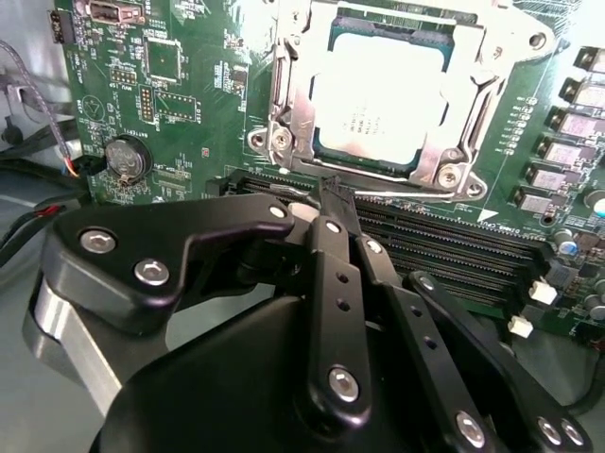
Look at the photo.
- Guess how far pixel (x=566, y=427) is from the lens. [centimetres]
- I'd estimate 8.0cm.
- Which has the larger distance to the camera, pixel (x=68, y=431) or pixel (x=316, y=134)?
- Pixel (x=316, y=134).
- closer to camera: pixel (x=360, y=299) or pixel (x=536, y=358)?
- pixel (x=360, y=299)
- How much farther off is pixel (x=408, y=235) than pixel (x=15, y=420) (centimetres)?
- 5.1cm behind.
